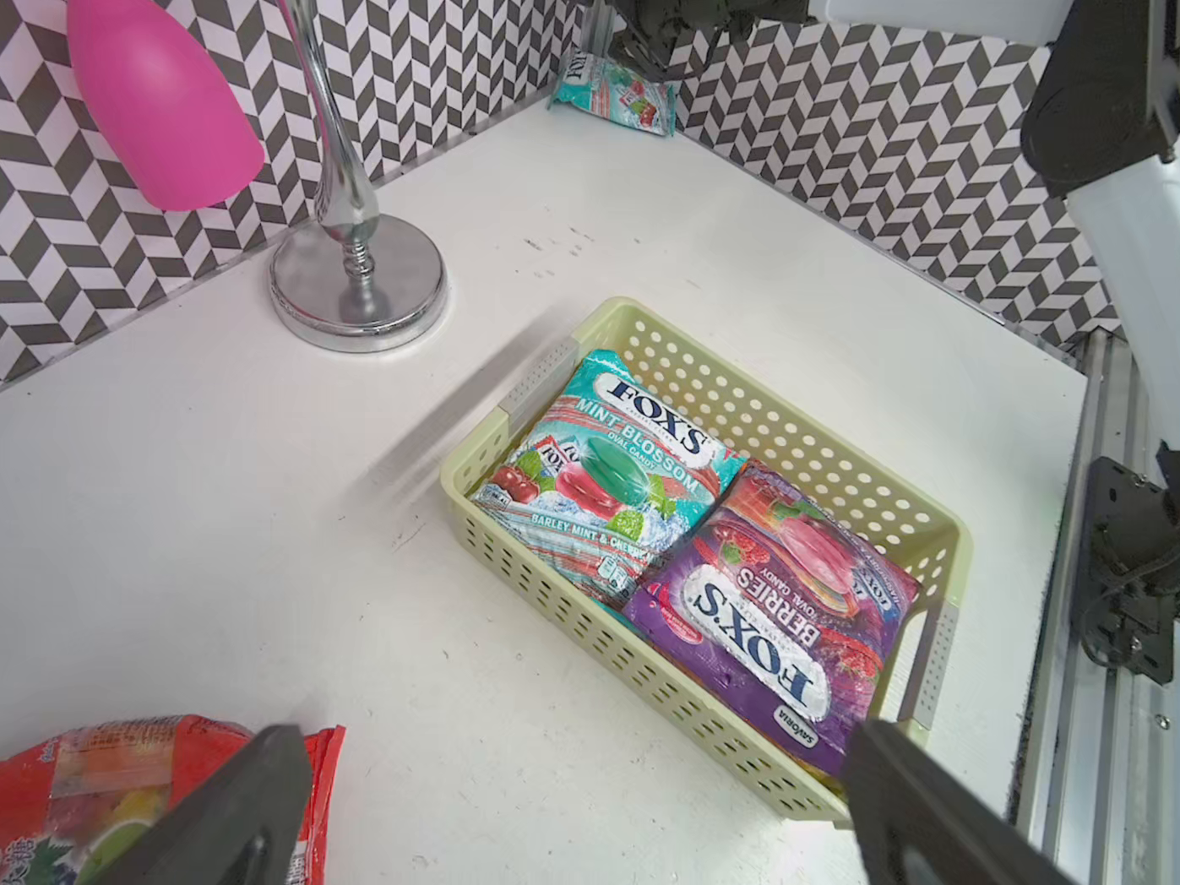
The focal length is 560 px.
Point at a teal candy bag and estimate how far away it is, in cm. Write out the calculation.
Location: (598, 84)
Edge pixels: (564, 74), (675, 113)
Size in the image = sqrt((675 - 564)**2 + (113 - 74)**2) = 118 px
Physical size ~ 14.3 cm
Distance = focal length * physical size / size in the image = 560 * 14.3 / 118 = 67.9 cm
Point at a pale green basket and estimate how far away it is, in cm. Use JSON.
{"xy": [745, 415], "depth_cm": 42.6}
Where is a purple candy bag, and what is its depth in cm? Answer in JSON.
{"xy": [779, 601], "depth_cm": 33.4}
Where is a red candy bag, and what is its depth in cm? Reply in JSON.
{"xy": [40, 819], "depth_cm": 24.7}
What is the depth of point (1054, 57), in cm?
35.1
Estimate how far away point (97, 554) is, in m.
0.359
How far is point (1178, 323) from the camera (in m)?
0.357
